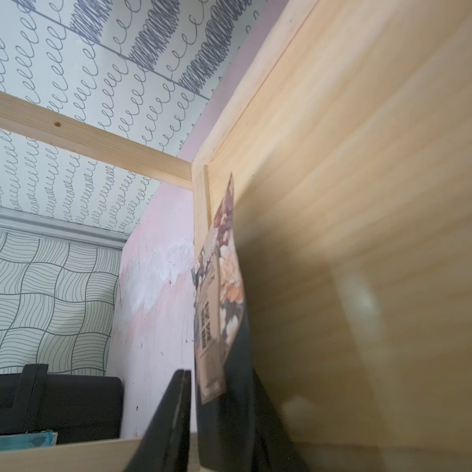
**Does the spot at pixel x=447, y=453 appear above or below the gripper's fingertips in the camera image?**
Below.

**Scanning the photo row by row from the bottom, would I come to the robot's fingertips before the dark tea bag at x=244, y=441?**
No.

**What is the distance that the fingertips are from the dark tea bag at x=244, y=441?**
1 in.

